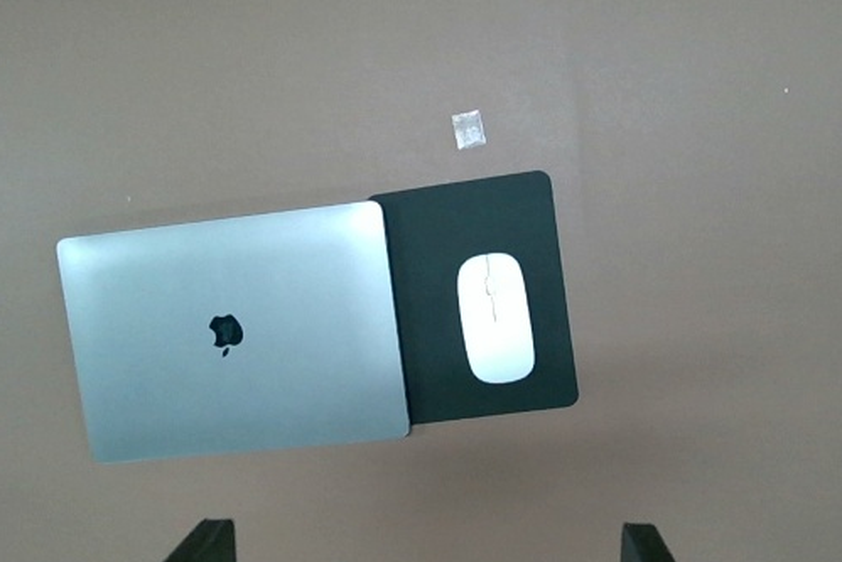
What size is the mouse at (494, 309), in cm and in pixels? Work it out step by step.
Real size ~ 11.4 cm
Endpoints: (487, 253), (503, 382)
Size in pixels = sqrt((503 - 487)**2 + (382 - 253)**2) = 130 px
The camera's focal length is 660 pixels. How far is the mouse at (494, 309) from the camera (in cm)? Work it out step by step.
Depth = focal length * real size / size in pixels = 660 * 11.4 / 130 = 57.9 cm
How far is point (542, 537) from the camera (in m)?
0.590
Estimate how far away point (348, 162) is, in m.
0.569
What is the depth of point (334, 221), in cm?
56.4
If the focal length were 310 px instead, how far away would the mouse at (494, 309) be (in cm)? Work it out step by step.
Depth = focal length * real size / size in pixels = 310 * 11.4 / 130 = 27.2 cm
